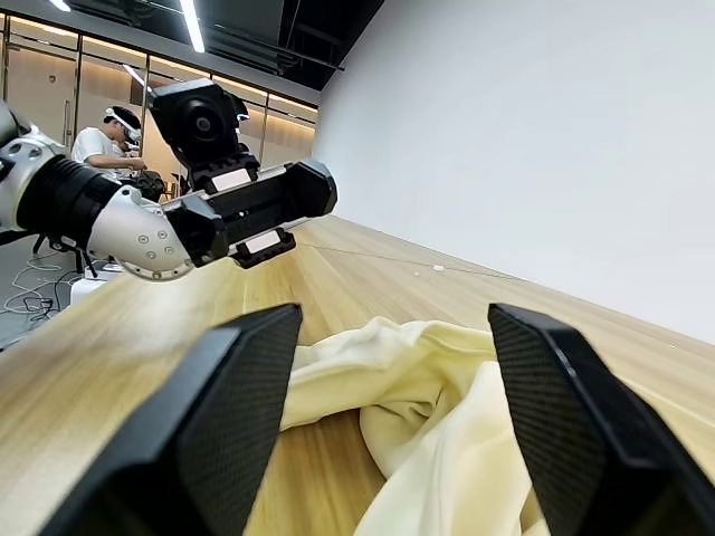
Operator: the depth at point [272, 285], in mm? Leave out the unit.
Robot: 493
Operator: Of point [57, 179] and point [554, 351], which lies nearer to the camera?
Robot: point [554, 351]
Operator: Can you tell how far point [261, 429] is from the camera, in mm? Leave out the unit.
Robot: 75
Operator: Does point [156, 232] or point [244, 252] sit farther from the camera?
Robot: point [156, 232]
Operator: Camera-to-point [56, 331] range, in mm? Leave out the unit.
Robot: 259
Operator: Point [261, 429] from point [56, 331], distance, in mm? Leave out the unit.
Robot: 283
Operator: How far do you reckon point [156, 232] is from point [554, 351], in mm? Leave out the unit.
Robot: 296
